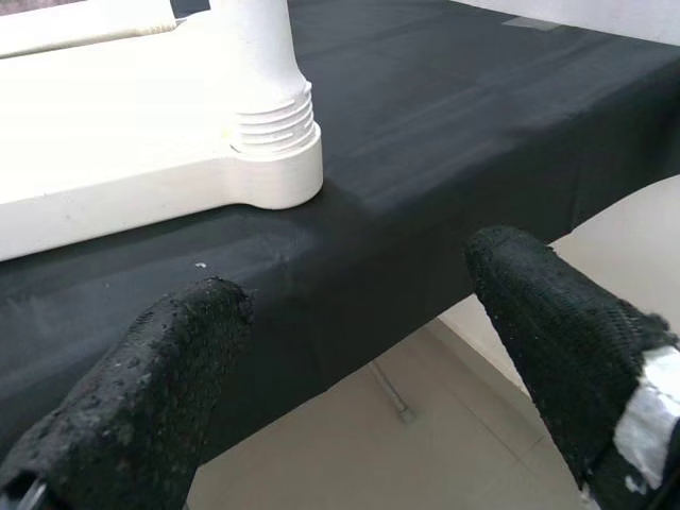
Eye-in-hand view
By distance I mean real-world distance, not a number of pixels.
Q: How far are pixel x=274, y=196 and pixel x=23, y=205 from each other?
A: 12.7 centimetres
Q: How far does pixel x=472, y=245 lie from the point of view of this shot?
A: 10.6 centimetres
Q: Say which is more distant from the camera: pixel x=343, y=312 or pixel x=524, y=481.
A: pixel x=524, y=481
